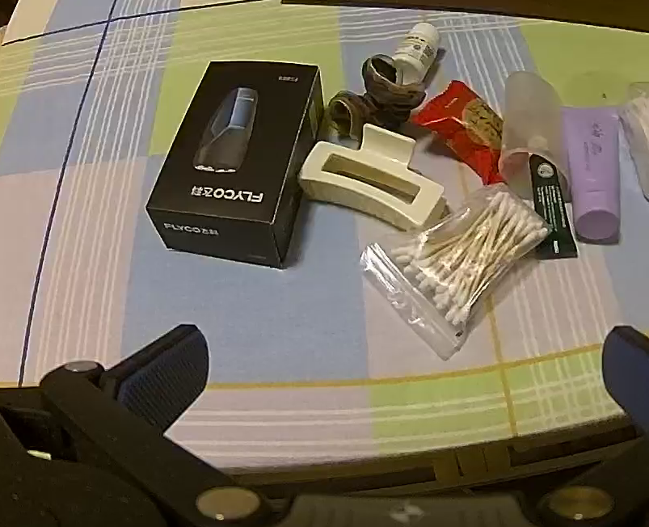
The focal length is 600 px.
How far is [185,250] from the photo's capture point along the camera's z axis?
1.227 ft

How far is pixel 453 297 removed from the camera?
32.5 centimetres

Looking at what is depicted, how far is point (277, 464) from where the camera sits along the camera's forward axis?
0.310 m

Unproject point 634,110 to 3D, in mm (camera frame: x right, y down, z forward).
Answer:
(210, -102, 363)

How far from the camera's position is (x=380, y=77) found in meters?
0.355

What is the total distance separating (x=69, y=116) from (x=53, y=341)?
0.649ft

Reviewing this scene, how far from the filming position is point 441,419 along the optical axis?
309 millimetres

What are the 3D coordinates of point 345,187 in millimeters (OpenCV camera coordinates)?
(12, -45, 355)

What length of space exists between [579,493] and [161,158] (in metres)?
0.402

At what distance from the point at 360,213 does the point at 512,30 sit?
212 mm

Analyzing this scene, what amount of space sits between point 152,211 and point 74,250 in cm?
8.8

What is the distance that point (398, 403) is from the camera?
31.7cm

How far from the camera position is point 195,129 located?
37.0 centimetres

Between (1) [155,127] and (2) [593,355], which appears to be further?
(1) [155,127]

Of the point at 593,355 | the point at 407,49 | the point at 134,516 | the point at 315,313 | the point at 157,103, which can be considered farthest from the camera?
the point at 157,103

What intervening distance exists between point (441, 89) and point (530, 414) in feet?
0.794

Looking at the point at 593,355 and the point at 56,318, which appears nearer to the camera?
the point at 593,355

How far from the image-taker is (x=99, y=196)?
16.30 inches

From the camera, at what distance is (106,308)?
36.8 cm

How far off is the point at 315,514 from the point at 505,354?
277 millimetres

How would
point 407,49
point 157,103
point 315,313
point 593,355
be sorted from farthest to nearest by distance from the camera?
1. point 157,103
2. point 407,49
3. point 315,313
4. point 593,355

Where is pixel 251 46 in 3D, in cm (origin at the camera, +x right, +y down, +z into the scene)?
(-6.3, -17.5, 46.9)
